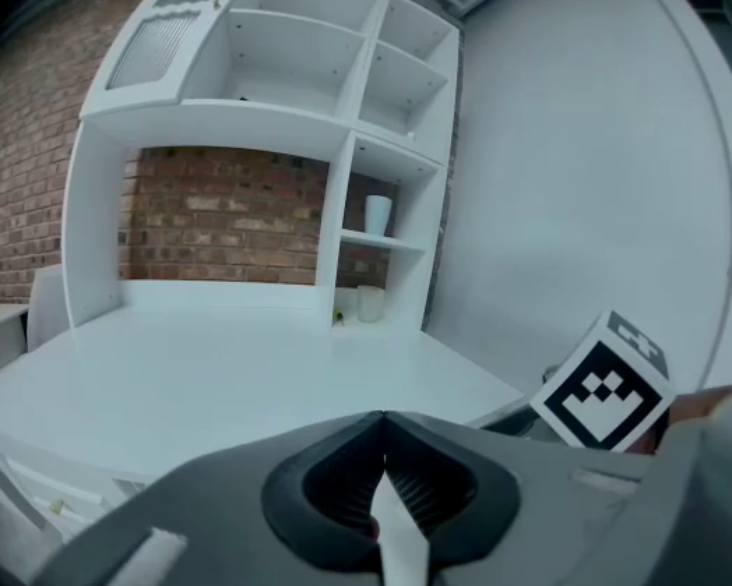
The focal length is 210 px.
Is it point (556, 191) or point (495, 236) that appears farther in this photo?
point (495, 236)

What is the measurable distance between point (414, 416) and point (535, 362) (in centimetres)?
75.4

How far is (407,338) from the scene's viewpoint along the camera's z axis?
0.56m

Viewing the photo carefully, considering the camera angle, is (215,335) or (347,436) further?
(215,335)

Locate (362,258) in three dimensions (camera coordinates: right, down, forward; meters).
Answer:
(-0.015, -0.142, 0.870)

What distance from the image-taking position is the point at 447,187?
95.6 centimetres

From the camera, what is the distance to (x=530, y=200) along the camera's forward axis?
604mm

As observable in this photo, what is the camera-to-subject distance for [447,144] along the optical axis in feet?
1.78

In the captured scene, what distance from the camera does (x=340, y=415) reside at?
0.25 meters

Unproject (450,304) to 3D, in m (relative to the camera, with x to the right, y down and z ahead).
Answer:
(0.406, 0.054, 0.962)

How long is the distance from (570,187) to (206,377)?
1.04 meters

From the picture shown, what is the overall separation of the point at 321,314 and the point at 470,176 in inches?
35.47

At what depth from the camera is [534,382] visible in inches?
22.00

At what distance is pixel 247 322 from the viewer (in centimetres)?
52.7

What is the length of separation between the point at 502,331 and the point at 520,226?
406 millimetres

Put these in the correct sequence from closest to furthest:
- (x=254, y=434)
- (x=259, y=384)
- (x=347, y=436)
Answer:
(x=347, y=436), (x=254, y=434), (x=259, y=384)

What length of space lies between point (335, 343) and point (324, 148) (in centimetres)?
55.8

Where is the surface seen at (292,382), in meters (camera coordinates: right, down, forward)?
(-0.117, 0.138, 0.306)

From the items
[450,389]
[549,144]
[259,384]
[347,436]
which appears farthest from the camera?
[549,144]

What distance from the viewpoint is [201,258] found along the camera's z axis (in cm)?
64.5

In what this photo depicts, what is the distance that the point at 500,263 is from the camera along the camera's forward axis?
2.372 feet

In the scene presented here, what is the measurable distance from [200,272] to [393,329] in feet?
2.25

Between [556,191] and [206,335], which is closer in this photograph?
[206,335]
